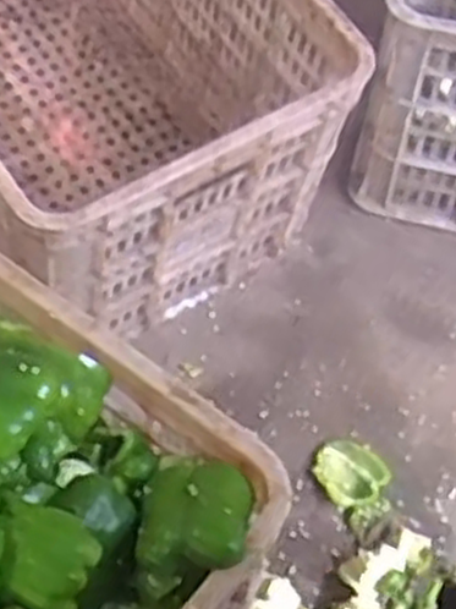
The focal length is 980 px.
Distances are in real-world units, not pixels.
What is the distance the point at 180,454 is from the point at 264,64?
0.54 meters

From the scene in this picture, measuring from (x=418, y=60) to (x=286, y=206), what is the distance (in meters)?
0.21

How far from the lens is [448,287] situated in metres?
1.16

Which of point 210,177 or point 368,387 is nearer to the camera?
point 210,177

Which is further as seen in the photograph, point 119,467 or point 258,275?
point 258,275

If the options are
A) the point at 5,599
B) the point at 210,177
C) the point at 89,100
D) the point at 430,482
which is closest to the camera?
the point at 5,599

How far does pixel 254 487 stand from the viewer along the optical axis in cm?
64.7

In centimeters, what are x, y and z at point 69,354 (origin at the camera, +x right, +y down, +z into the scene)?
(-11.7, 3.6, 71.6)

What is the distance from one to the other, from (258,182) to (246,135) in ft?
0.42

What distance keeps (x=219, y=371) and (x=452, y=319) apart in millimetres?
275

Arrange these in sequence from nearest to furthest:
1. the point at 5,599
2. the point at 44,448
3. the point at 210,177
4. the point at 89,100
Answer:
the point at 5,599 < the point at 44,448 < the point at 210,177 < the point at 89,100

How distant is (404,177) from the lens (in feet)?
3.85

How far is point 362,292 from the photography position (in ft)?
3.82

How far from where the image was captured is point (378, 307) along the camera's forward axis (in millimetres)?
1152

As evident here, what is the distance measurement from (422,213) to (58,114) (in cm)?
47.4

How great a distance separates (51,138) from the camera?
1217 millimetres

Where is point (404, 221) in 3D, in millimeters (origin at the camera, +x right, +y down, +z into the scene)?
(216, -101, 1211)

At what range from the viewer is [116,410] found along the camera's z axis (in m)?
0.77

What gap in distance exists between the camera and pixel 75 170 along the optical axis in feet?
3.92

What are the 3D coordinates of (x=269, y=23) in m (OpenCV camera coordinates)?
(0.043, -0.295, 1.031)

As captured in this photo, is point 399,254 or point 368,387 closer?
point 368,387

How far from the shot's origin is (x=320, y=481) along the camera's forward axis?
996mm

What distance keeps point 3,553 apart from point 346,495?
486 millimetres
